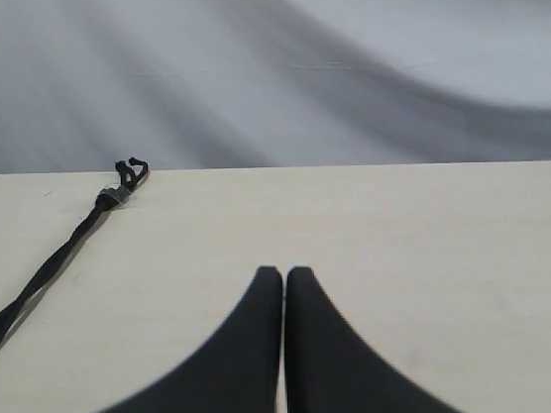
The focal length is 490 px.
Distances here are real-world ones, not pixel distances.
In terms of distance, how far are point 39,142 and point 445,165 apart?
37.32 inches

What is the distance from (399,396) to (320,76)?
96.5 cm

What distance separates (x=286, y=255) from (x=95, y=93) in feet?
2.497

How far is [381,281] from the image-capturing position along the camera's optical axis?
0.472 metres

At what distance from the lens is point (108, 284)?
0.503 metres

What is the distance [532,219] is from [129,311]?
0.438m

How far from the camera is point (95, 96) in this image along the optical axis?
108.8 centimetres

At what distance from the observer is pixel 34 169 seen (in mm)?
1215

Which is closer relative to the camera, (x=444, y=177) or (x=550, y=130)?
(x=444, y=177)

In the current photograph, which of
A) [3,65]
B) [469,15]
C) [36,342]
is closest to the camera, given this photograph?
[36,342]

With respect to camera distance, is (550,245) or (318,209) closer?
(550,245)

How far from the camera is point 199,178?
2.370 ft

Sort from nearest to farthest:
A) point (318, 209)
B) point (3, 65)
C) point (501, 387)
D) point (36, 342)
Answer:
point (501, 387) → point (36, 342) → point (318, 209) → point (3, 65)

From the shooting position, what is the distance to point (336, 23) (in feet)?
3.030

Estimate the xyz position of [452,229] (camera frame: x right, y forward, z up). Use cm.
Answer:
(19.5, 54.6, -2.5)

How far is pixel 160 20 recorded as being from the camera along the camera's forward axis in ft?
3.192

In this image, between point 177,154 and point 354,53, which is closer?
point 354,53

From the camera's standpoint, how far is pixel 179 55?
100.8 centimetres

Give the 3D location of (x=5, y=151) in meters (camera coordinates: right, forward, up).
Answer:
(-0.667, 1.206, 0.138)

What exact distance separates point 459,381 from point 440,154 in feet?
2.349

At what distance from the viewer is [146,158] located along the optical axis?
1.139 m

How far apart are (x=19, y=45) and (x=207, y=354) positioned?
46.09 inches

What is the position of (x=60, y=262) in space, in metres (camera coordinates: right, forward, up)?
(-0.233, 0.536, -0.061)
